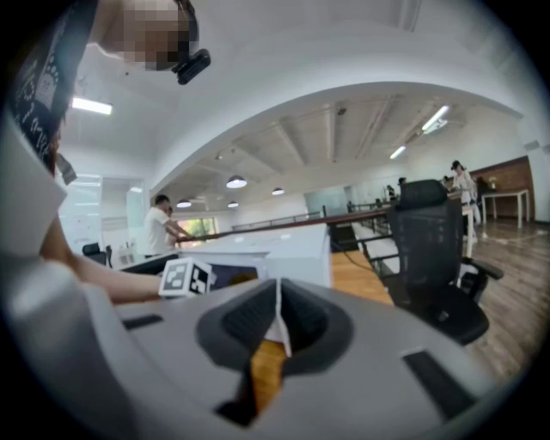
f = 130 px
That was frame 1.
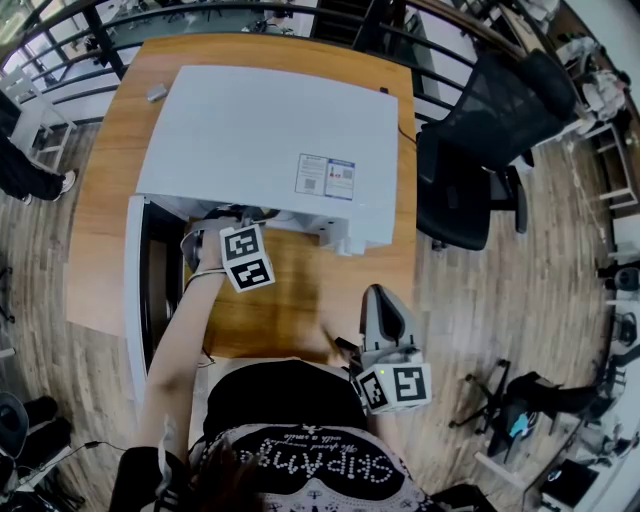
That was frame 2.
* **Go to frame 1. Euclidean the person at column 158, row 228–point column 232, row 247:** 1.73 m.
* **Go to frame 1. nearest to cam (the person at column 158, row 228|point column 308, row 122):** The person at column 158, row 228.
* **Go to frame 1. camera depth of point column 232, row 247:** 0.29 m.
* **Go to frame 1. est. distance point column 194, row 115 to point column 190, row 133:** 0.34 m.
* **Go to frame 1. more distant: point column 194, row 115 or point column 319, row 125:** Point column 319, row 125.
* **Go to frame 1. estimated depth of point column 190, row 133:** 1.55 m.
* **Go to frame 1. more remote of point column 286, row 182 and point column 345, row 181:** Point column 286, row 182.
